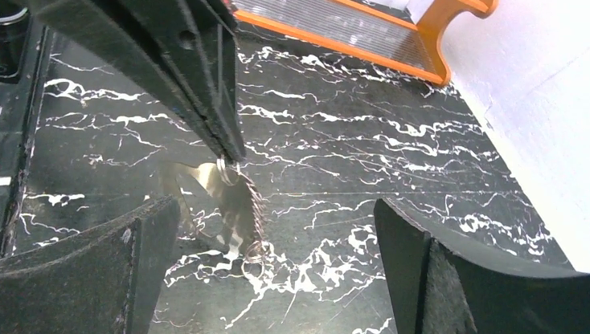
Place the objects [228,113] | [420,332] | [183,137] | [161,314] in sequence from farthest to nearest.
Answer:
[183,137] → [161,314] → [228,113] → [420,332]

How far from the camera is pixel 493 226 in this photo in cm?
51.4

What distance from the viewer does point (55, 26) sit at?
0.13 metres

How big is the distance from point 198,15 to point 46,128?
9.70 inches

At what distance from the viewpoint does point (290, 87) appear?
51.1cm

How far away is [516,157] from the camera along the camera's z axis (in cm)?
63.1

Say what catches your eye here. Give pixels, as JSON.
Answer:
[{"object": "keyring", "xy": [235, 204]}]

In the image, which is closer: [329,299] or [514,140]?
[329,299]

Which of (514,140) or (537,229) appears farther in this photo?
(514,140)

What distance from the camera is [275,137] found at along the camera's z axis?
442 millimetres

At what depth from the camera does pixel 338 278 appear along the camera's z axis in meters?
0.36

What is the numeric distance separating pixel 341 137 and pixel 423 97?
0.25m

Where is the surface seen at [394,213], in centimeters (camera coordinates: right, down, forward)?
(3.5, 1.6, 12.3)

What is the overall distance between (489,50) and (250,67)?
49.0 centimetres

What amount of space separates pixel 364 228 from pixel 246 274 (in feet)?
0.52

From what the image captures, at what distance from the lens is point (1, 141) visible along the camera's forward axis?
309mm

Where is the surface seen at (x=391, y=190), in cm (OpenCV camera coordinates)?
(13.1, 3.2, 47.1)

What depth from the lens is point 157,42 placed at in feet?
0.51
